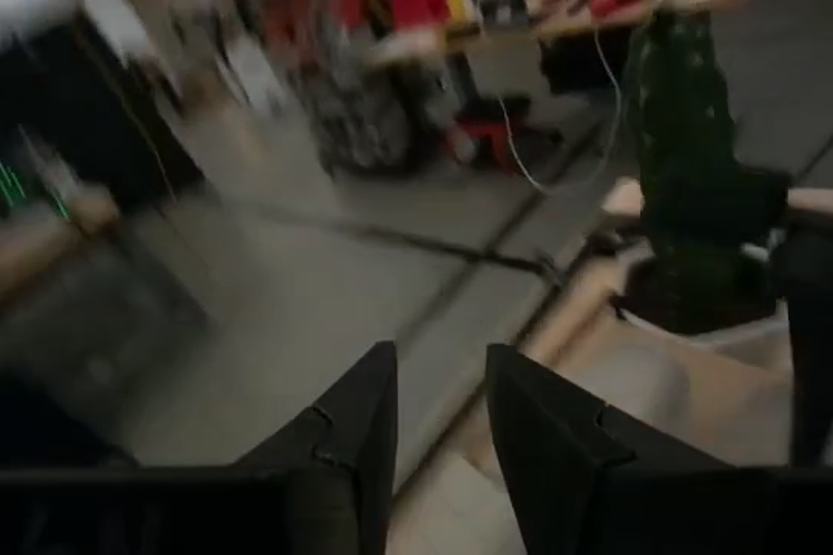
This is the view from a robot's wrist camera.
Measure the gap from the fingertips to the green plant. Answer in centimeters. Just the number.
31.9
